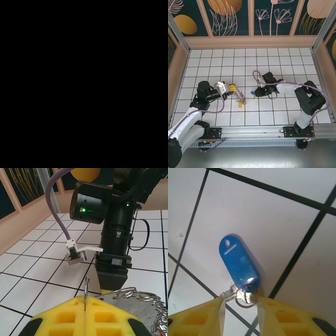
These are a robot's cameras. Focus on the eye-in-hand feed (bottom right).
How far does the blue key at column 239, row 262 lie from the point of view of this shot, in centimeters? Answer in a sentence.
From the viewpoint of this photo, the blue key at column 239, row 262 is 10.8 centimeters away.

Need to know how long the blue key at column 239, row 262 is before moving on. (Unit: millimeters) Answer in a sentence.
The true length of the blue key at column 239, row 262, not its pixel size, is 51 millimeters.

